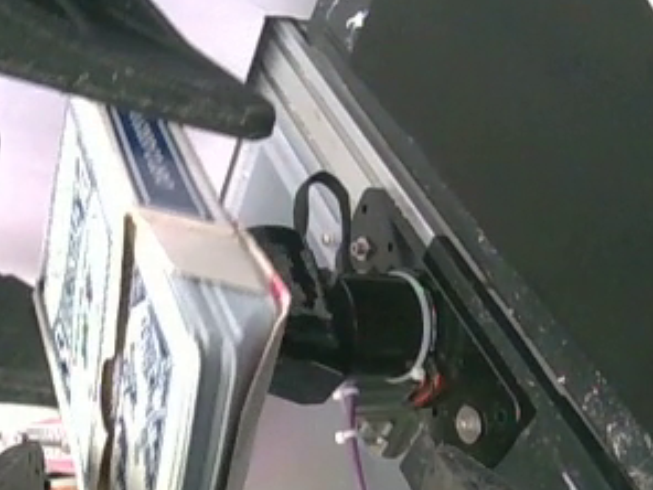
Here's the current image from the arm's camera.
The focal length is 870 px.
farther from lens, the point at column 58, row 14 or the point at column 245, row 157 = point at column 245, row 157
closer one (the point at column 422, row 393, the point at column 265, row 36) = point at column 422, row 393
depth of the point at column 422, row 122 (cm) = 53.3
